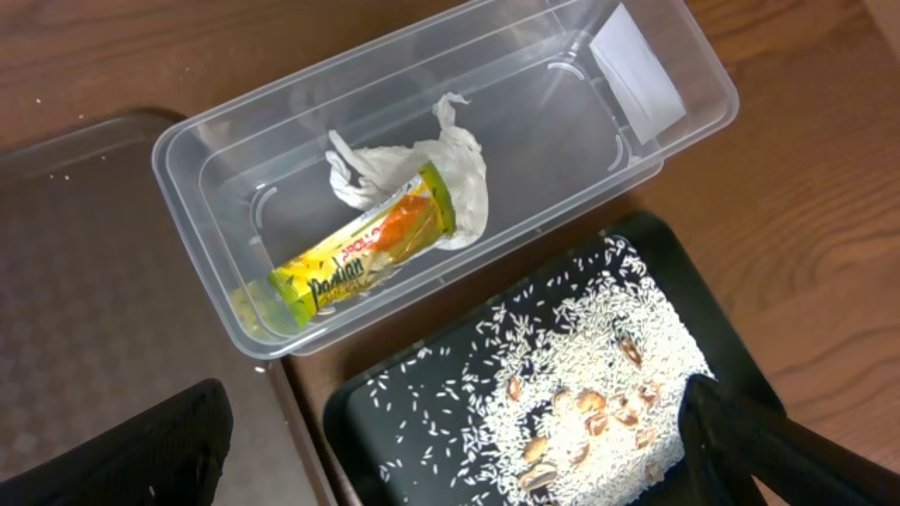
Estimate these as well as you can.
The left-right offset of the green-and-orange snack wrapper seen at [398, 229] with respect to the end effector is 0.033 meters left.
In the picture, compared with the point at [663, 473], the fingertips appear higher.
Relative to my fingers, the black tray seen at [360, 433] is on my left.
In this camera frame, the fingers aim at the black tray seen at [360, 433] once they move down.
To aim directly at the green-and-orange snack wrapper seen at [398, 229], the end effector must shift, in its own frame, down.
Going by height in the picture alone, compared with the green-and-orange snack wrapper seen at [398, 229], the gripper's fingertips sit lower.
